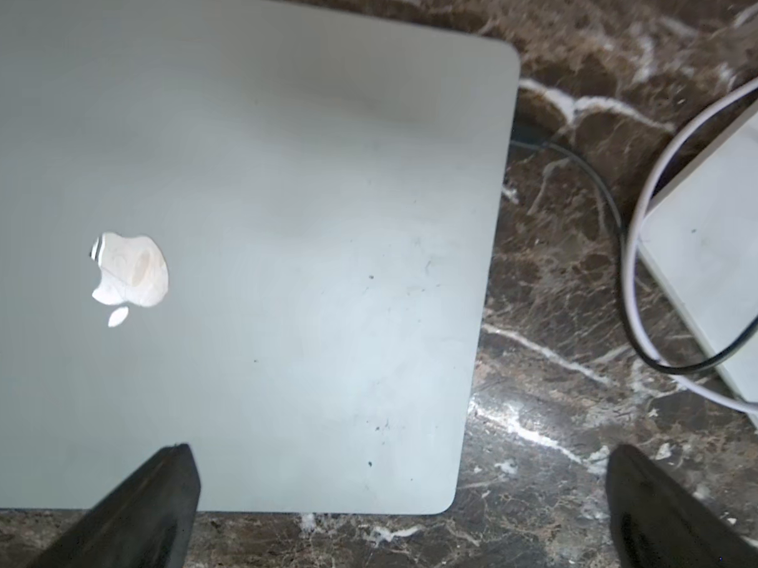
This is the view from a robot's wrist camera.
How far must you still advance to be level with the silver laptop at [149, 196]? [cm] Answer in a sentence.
The gripper's remaining advance to be level with the silver laptop at [149, 196] is 9.2 cm.

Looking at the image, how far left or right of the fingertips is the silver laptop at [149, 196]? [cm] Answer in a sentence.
Relative to the jaws, the side-to-side position of the silver laptop at [149, 196] is 9.7 cm to the left.

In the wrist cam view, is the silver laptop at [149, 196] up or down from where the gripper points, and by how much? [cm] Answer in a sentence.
In the gripper's frame, the silver laptop at [149, 196] sits relative to its pointing line, up or down, at 2.4 cm up.

